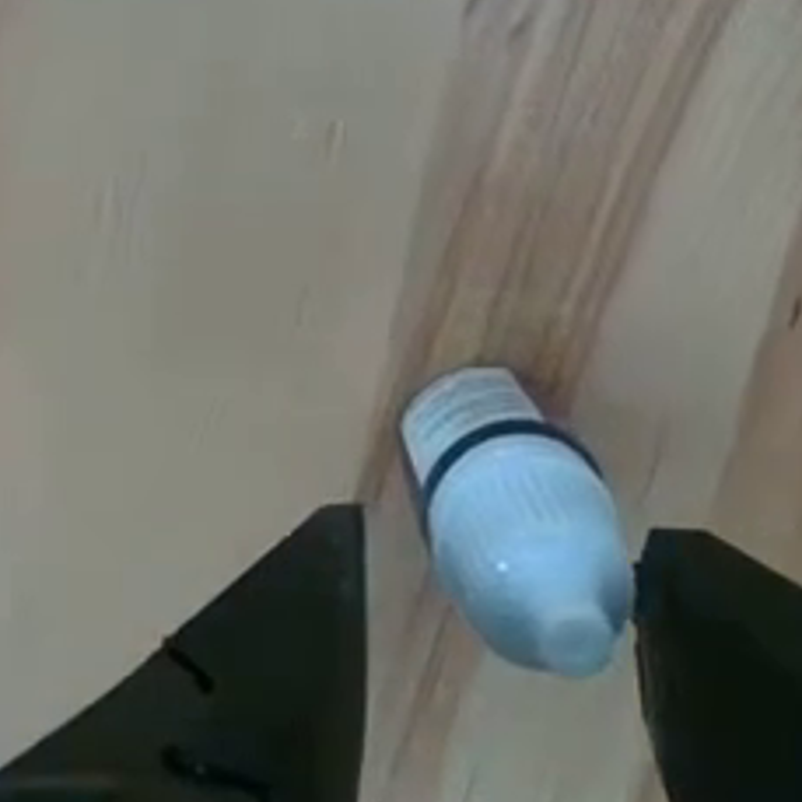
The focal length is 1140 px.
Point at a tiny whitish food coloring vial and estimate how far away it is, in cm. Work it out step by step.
Pixel: (523, 516)
Edges: (433, 546), (612, 500)
Span in pixels = sqrt((612 - 433)**2 + (546 - 500)**2) = 185 px
Physical span ~ 1.7 cm
Distance from the camera = focal length * physical span / span in pixels = 1140 * 1.7 / 185 = 10.5 cm
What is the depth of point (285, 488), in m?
0.132
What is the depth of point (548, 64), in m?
0.123
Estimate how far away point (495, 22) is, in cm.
12.2
